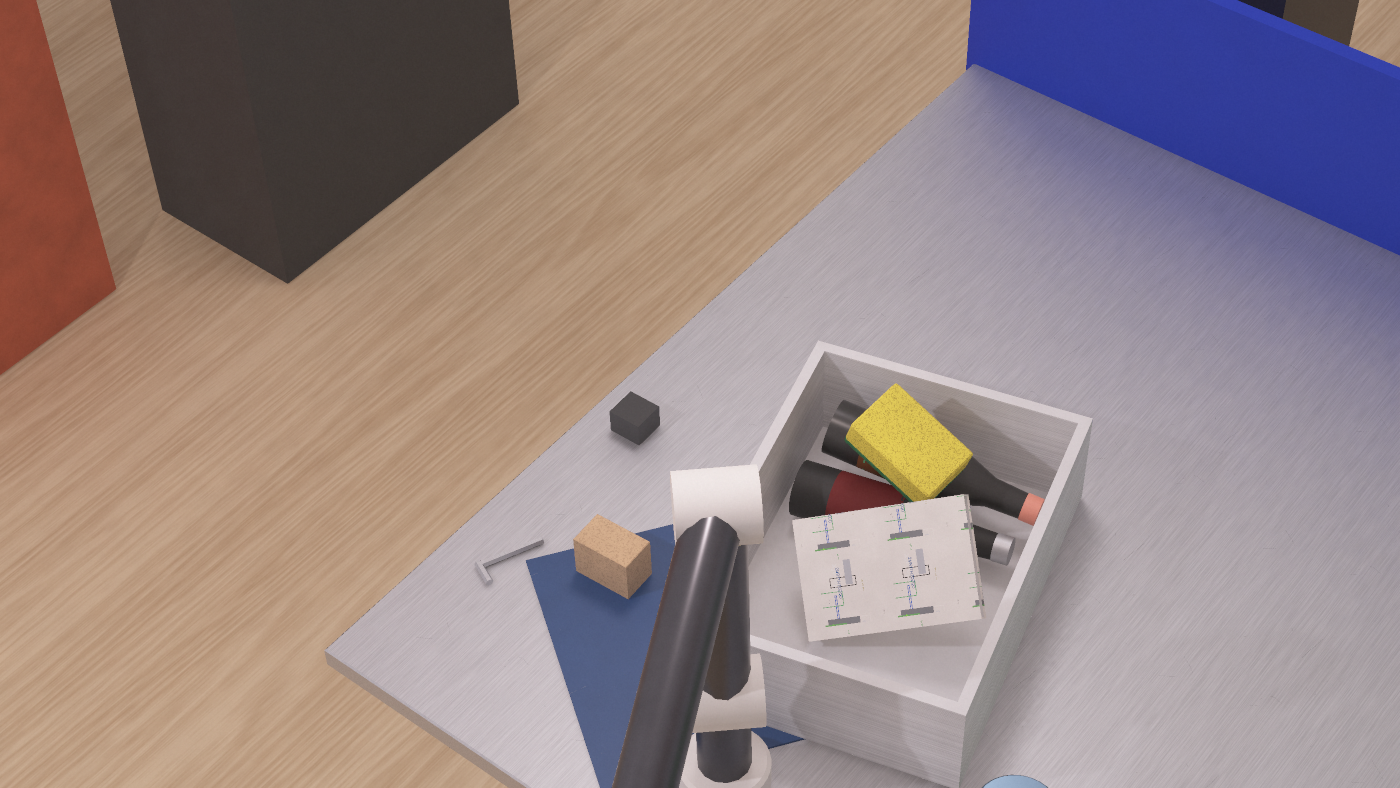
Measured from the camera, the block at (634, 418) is two hundred fifty-seven centimetres away.
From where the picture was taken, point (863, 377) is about two hundred fifty-one centimetres away.
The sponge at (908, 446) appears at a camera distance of two hundred thirty-nine centimetres.
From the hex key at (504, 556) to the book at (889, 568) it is forty-one centimetres.
